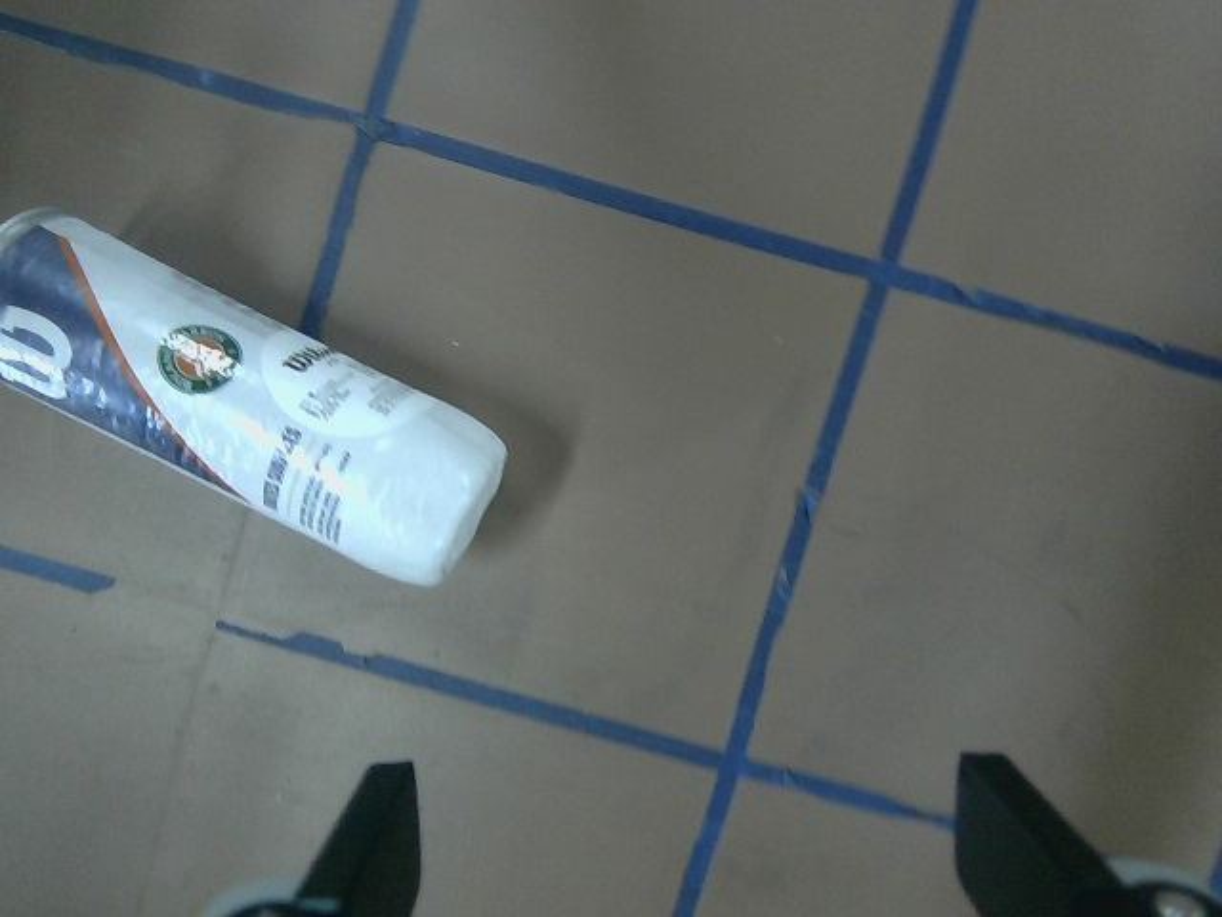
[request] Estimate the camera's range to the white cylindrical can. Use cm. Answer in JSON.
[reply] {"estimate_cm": 33.9}
